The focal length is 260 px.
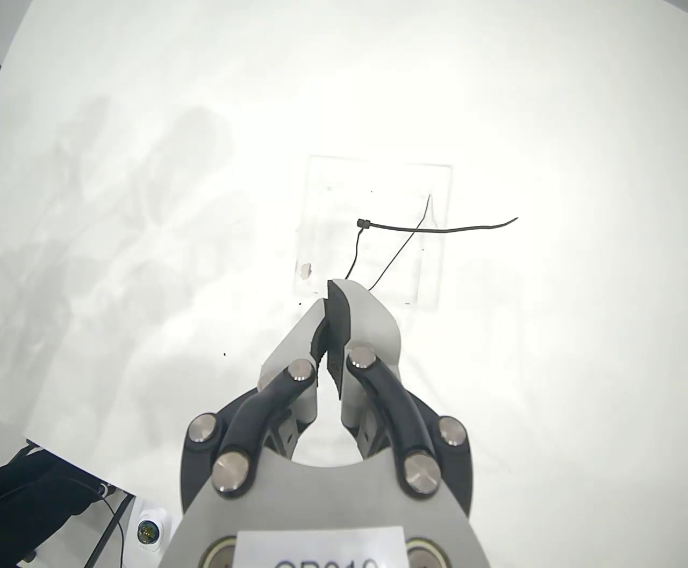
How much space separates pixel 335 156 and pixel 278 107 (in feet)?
0.22

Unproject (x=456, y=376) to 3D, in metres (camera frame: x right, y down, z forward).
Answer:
(0.095, 0.074, 0.197)

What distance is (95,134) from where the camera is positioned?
23.0cm

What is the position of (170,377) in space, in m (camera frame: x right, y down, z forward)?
(-0.139, 0.082, 0.217)

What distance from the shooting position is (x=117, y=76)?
230mm

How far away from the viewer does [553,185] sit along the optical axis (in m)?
0.19

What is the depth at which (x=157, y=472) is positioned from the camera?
215mm

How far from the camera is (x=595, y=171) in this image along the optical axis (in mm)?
188

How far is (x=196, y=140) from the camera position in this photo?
0.729ft

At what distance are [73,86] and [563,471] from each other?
573 millimetres

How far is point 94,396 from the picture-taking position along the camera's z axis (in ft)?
0.73

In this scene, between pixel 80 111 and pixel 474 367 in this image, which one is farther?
pixel 80 111

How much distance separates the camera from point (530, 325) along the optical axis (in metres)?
0.19

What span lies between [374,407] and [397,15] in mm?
303

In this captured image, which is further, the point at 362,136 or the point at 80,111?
the point at 80,111

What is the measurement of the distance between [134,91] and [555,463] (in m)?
0.49

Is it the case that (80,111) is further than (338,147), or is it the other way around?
(80,111)

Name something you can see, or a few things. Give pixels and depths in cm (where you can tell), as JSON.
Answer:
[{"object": "clear square sheet", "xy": [344, 182]}, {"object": "tie", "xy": [398, 229]}, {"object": "small pale fleck", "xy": [306, 271], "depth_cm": 21.1}, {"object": "matt white table", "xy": [511, 97], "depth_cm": 19.6}]
